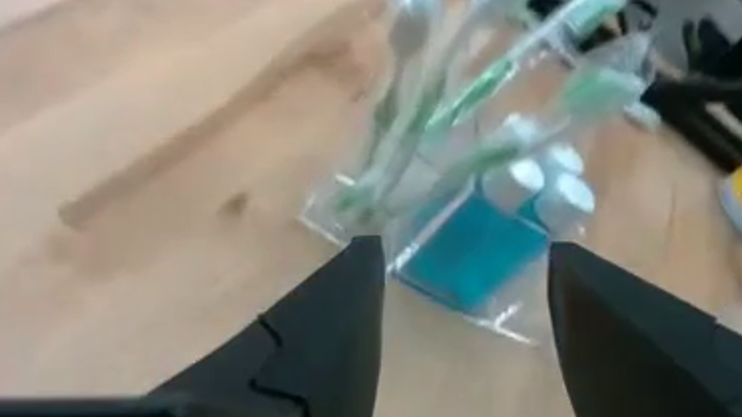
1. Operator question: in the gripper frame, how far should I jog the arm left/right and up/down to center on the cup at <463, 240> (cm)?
1.5 cm right and 8.6 cm down
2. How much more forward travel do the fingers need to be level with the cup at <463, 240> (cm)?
17.4 cm
